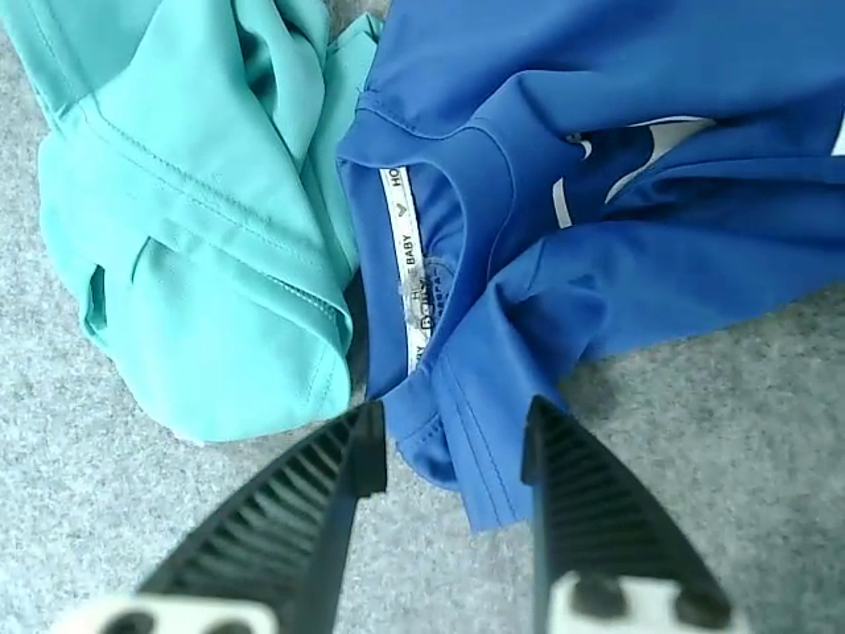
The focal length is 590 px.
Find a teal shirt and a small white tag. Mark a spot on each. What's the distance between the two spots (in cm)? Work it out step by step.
Teal shirt: at (198, 225), depth: about 22.0 cm
Small white tag: at (417, 307), depth: about 23.0 cm
Difference in the image plane: about 8.6 cm
Depth difference = 23.0 - 22.0 = 1.0 cm
Distance = sqrt(difference in the image plane^2 + depth difference^2) = sqrt(8.6^2 + 1.0^2) = 8.7 cm
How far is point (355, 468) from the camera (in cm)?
11.8
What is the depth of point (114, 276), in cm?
24.5
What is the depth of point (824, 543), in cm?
22.8
